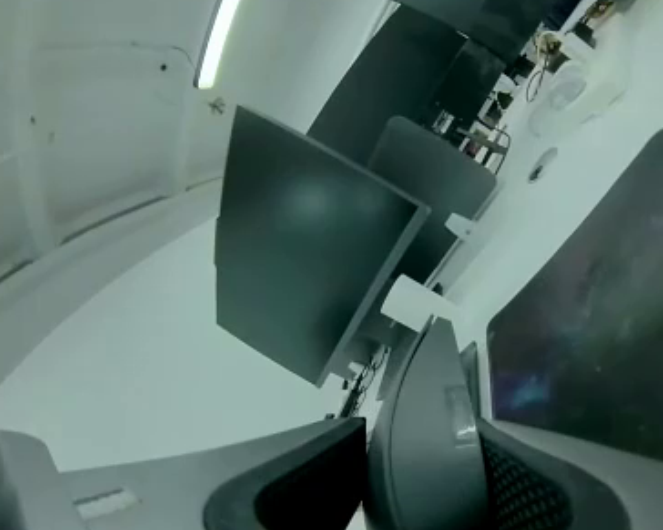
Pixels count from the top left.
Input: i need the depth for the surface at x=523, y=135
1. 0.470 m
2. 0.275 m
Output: 1. 0.470 m
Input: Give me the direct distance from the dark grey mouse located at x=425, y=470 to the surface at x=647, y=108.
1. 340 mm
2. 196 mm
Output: 1. 340 mm
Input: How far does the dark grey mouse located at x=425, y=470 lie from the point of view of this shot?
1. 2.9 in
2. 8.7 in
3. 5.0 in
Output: 1. 2.9 in
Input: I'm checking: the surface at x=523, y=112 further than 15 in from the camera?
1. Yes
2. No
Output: 1. Yes
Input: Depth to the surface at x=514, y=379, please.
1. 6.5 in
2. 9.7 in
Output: 1. 6.5 in
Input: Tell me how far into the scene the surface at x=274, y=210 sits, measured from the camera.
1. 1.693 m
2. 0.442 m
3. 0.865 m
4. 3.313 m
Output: 2. 0.442 m
